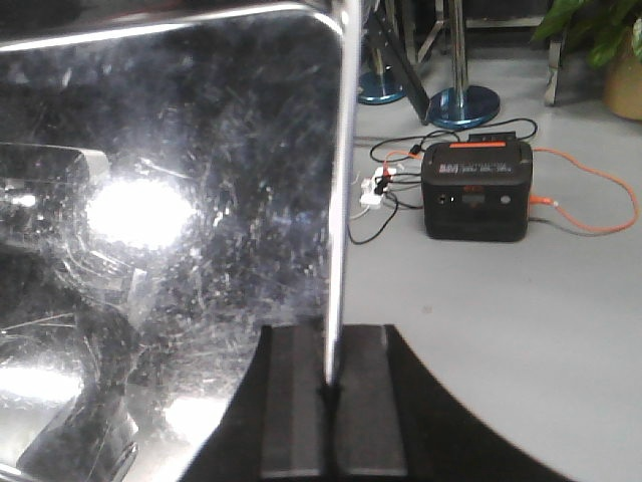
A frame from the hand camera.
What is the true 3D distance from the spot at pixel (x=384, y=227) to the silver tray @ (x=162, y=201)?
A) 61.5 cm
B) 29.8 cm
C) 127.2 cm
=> C) 127.2 cm
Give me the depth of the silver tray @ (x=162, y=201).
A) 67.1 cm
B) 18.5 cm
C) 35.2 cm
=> B) 18.5 cm
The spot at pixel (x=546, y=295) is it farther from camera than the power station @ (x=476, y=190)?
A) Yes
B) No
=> B) No
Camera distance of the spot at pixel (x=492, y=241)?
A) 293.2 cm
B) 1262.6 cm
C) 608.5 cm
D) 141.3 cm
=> D) 141.3 cm
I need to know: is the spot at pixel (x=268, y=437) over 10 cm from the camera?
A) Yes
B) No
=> B) No
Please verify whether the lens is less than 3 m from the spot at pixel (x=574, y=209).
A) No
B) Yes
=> B) Yes
